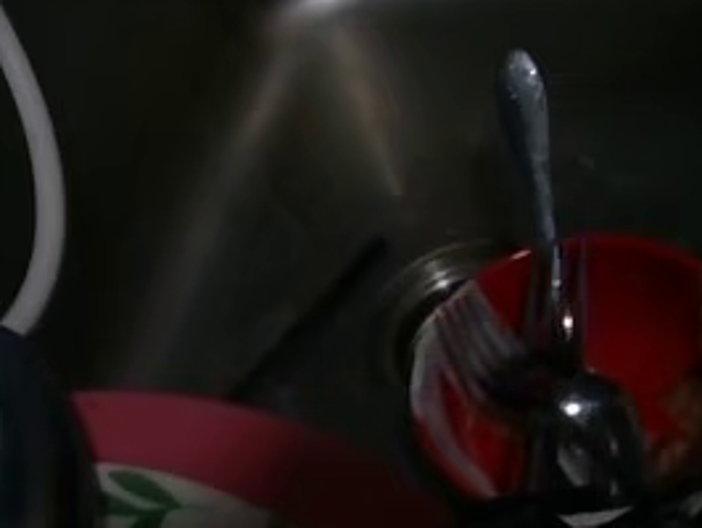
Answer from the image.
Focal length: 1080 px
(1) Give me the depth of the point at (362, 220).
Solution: Roughly 54.7 cm.
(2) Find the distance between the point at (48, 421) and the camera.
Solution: Roughly 18.3 cm.
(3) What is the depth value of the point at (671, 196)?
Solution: Roughly 50.7 cm.
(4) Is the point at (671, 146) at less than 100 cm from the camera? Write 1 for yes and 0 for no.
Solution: 1
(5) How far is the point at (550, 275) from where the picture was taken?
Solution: Roughly 42.2 cm.
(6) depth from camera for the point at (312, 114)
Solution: Roughly 59.1 cm.
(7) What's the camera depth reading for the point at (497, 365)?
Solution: Roughly 41.6 cm.
